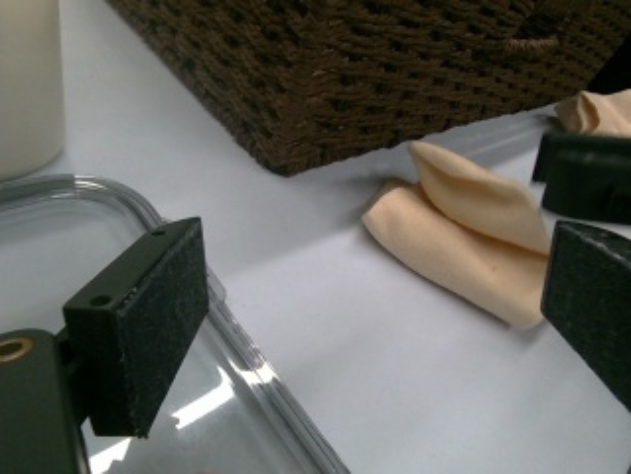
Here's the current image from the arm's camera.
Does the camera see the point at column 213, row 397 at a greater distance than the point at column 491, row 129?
no

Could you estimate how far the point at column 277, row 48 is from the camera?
6.9 in

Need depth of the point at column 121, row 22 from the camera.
10.5 in

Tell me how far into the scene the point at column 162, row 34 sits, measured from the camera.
9.5 in

